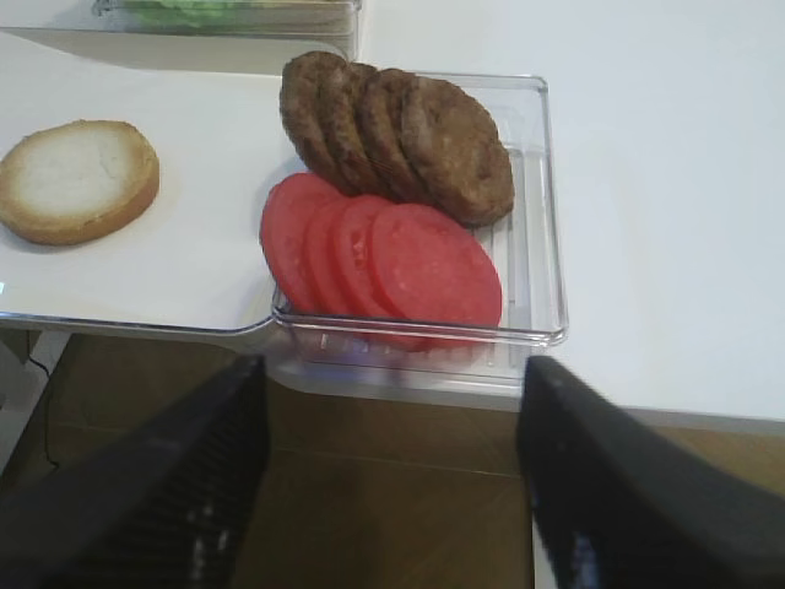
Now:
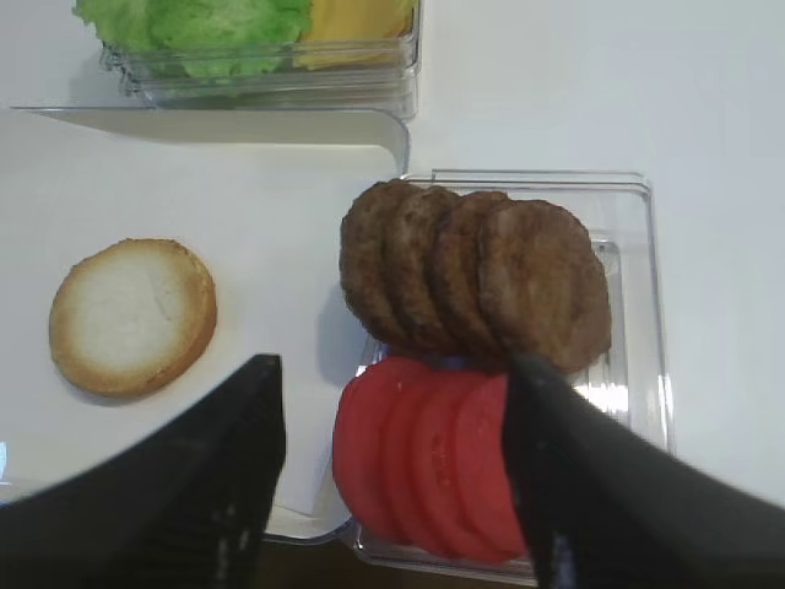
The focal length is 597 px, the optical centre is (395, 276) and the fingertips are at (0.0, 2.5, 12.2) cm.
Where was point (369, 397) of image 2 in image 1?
[295, 198]
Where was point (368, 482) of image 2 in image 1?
[293, 263]
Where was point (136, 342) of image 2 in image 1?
[78, 194]
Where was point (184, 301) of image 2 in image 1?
[129, 164]
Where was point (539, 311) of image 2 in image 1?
[451, 155]
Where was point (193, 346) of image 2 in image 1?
[133, 199]
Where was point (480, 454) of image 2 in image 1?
[394, 251]
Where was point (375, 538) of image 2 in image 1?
[296, 309]
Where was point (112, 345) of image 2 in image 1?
[54, 195]
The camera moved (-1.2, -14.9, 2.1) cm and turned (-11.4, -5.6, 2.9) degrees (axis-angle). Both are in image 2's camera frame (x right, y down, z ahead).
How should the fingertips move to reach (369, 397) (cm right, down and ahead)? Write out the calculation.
Match in image 1: (295, 198)
Lens distortion: small
With the camera's turn undone = (295, 198) rotated by (11.4, 5.6, -2.9) degrees = (344, 78)
Shift in y = 78 − 397 = -319 px
Pixels from centre = 78 − 276 = -198 px
Depth = (focal length × move down − pixels from centre × move ahead) ÷ shift = (597 × (-14.9) − (-198) × 2.1) ÷ (-319) = (-8895.3 − (-415.8)) ÷ (-319) = -8479.5 ÷ (-319) = 26.6 cm
Right of the camera = (x − centre x) × depth ÷ focal length = (369 − 395) × 26.6 ÷ 597 = -1.2 cm
Down from the camera = (y − centre y) × depth ÷ focal length = (397 − 276) × 26.6 ÷ 597 = 5.4 cm
Offset = (right, down, depth) − fingertips = (-1.2, 5.4, 26.6) − (0.0, 2.5, 12.2) = (-1.2, 2.9, 14.4) cm
Is that point where the fingertips would close? no
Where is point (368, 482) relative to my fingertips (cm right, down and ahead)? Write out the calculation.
Match in image 1: (293, 263)
Lens distortion: small
With the camera's turn undone = (293, 263) rotated by (11.4, 5.6, -2.9) degrees = (347, 147)
Shift in y = 147 − 482 = -335 px
Pixels from centre = 147 − 276 = -129 px
Depth = (focal length × move down − pixels from centre × move ahead) ÷ shift = (597 × (-14.9) − (-129) × 2.1) ÷ (-335) = (-8895.3 − (-270.9)) ÷ (-335) = -8624.4 ÷ (-335) = 25.7 cm
Right of the camera = (x − centre x) × depth ÷ focal length = (368 − 395) × 25.7 ÷ 597 = -1.2 cm
Down from the camera = (y − centre y) × depth ÷ focal length = (482 − 276) × 25.7 ÷ 597 = 8.9 cm
Offset = (right, down, depth) − fingertips = (-1.2, 8.9, 25.7) − (0.0, 2.5, 12.2) = (-1.2, 6.4, 13.5) cm
Is that point where the fingertips would close? no
